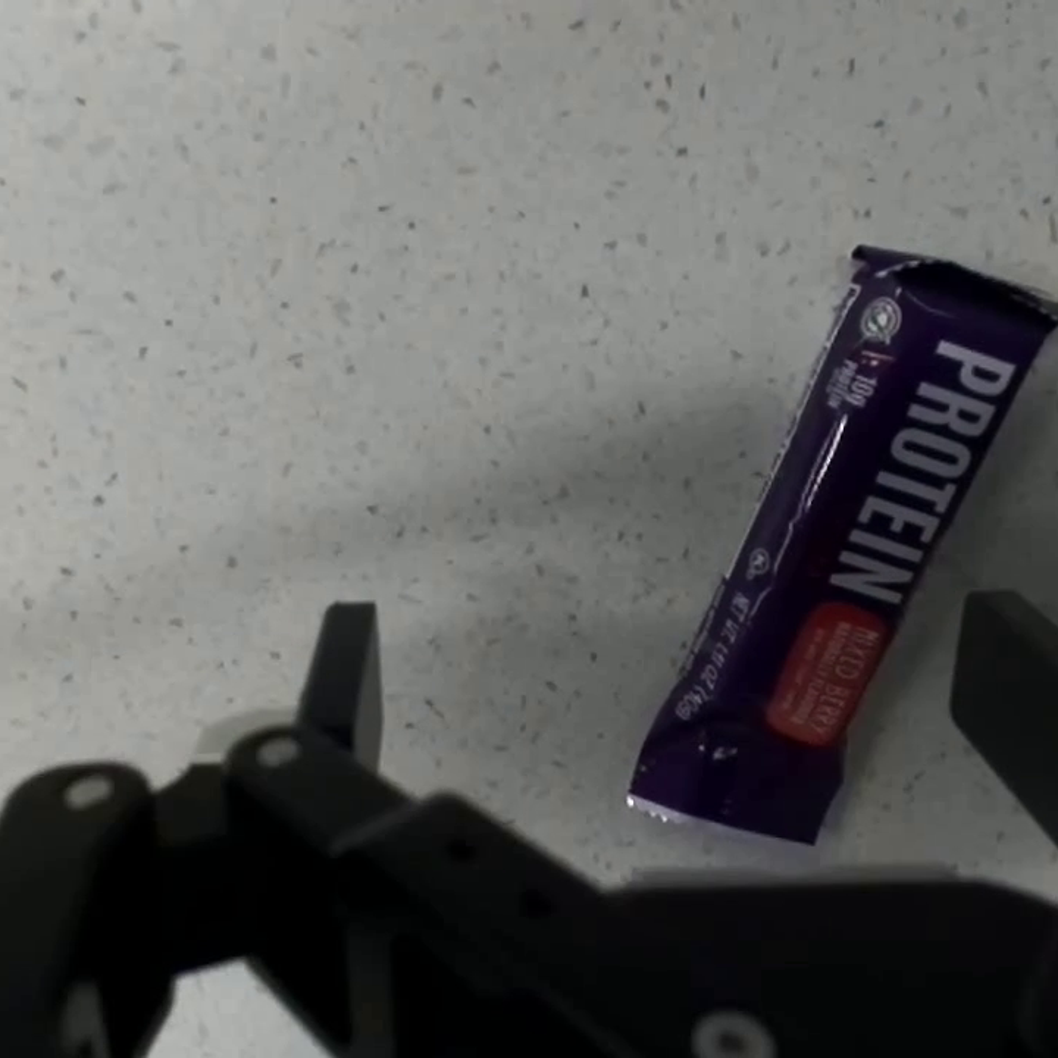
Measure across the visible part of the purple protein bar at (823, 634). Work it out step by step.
Actual span ≈ 13.5 cm
Endpoints: (740, 829), (978, 274)
Span in the image = √((978 − 740)² + (829 − 274)²) = 604 px
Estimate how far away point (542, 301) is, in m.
0.233
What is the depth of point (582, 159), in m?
0.224
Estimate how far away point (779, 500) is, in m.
0.236
